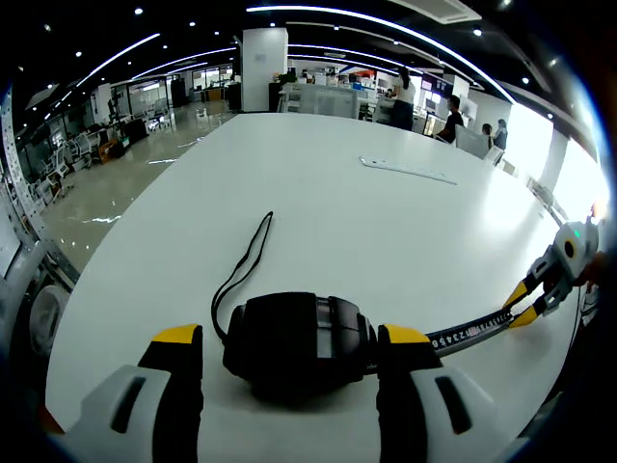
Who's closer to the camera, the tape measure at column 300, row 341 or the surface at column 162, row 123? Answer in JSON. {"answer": "tape measure at column 300, row 341"}
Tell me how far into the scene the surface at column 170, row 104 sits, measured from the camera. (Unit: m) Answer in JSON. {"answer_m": 3.99}
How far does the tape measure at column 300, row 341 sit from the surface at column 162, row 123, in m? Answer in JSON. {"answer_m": 5.76}
